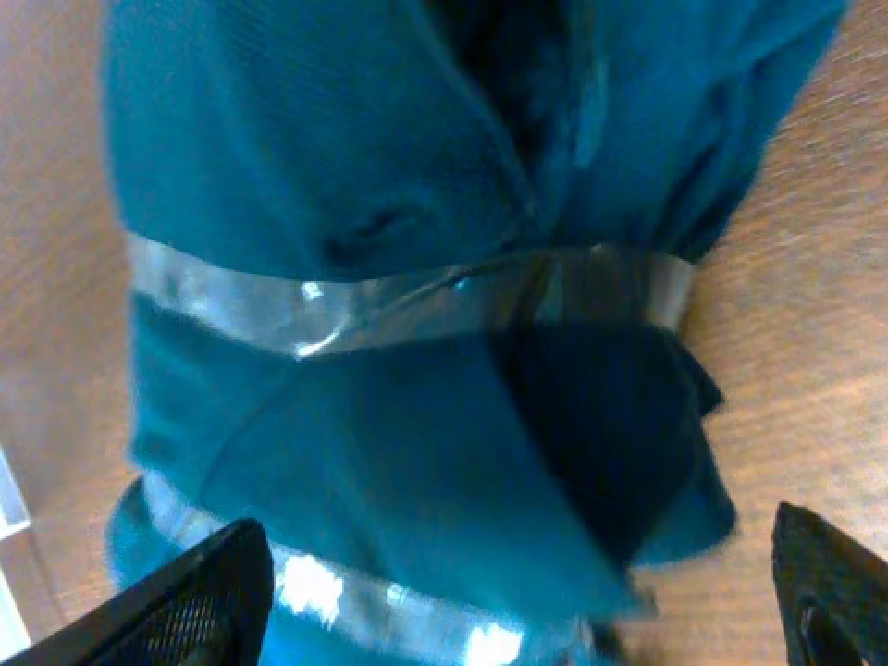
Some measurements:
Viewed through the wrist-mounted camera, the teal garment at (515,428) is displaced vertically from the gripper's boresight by two centimetres up.
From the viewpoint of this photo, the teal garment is nine centimetres away.
